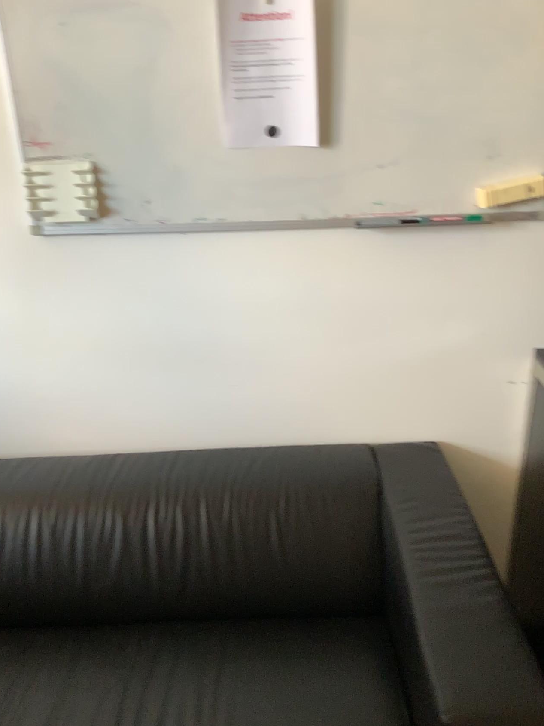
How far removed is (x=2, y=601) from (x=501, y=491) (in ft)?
4.35

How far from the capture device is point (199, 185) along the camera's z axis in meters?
1.56

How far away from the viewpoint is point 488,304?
1.67m

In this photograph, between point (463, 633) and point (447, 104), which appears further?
point (447, 104)

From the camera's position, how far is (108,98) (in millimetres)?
1489

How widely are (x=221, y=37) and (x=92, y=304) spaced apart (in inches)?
27.2

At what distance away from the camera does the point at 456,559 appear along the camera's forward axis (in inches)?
58.9

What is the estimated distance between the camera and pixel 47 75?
1478 millimetres

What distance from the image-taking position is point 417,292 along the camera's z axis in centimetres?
166

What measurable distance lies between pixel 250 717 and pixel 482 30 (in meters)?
1.44

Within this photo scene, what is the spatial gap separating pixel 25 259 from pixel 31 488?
1.88ft

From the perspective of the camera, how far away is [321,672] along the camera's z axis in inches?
55.9

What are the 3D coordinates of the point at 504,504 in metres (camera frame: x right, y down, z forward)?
(0.65, 0.40, 1.90)

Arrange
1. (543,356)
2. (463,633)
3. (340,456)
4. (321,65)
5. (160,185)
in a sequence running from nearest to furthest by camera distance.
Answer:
(463,633) → (321,65) → (160,185) → (543,356) → (340,456)

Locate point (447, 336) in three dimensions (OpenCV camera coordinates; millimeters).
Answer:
(438, -65, 1705)

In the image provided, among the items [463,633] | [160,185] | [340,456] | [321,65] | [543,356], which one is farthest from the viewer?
[340,456]

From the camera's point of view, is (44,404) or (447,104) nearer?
(447,104)

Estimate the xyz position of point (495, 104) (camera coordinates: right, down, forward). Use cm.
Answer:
(48, -55, 147)

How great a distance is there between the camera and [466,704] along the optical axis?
1072 mm

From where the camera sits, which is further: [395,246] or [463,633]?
[395,246]

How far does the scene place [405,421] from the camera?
1809mm

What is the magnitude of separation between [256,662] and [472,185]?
1.15 metres

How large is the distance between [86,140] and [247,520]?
95 centimetres
